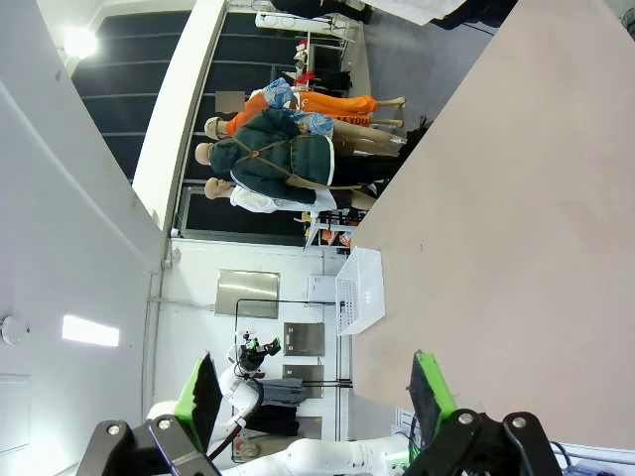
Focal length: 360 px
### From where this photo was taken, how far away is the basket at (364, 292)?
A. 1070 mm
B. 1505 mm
A. 1070 mm

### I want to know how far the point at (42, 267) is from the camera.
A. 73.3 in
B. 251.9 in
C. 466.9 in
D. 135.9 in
A. 73.3 in

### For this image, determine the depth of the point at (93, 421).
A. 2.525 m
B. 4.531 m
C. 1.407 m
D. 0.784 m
A. 2.525 m

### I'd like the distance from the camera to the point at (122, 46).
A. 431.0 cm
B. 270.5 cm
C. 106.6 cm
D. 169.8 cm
A. 431.0 cm

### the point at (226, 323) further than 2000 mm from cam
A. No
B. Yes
B. Yes

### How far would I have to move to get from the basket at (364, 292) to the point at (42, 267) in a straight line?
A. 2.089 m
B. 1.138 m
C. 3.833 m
A. 2.089 m

